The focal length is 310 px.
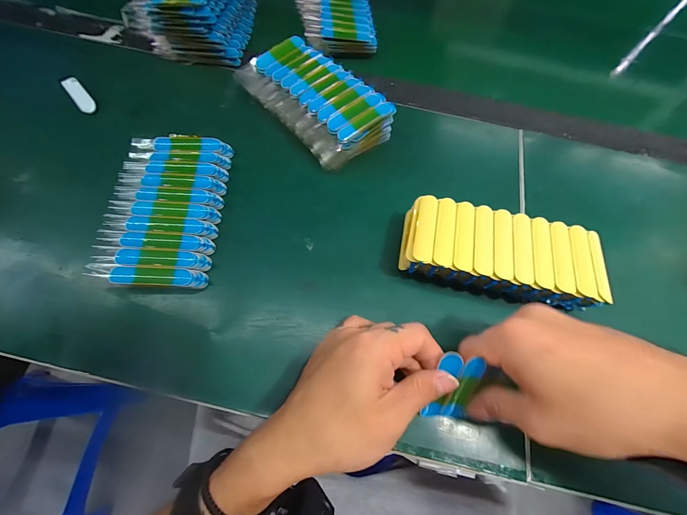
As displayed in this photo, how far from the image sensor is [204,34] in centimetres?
34.4

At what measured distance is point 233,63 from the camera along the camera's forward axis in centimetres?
36.8

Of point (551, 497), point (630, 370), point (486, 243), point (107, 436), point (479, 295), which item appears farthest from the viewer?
point (551, 497)

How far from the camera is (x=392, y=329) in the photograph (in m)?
0.194

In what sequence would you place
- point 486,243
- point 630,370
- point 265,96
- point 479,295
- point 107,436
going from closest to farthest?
point 630,370
point 486,243
point 479,295
point 265,96
point 107,436

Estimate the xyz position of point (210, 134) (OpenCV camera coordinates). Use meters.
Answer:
(-0.142, -0.132, 0.328)

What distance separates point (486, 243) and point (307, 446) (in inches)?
7.53

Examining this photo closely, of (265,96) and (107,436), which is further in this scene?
(107,436)

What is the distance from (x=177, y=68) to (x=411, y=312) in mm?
380

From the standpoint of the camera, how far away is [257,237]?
0.286m

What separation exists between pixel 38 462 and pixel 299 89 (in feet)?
3.672

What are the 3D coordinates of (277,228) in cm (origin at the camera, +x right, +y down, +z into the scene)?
(-6.3, -2.8, 28.9)

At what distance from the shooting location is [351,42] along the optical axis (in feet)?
1.248

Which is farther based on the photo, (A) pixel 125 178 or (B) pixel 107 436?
(B) pixel 107 436

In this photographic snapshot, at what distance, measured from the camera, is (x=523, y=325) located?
0.178 metres

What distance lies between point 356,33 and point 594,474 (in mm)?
498

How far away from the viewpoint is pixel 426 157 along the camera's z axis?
1.138 feet

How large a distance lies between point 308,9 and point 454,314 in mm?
426

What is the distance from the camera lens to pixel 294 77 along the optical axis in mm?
321

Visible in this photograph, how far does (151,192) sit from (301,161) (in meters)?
0.143

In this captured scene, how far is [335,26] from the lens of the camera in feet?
1.248

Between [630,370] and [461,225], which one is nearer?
[630,370]

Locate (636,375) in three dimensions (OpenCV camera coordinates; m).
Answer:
(0.136, 0.055, 0.143)
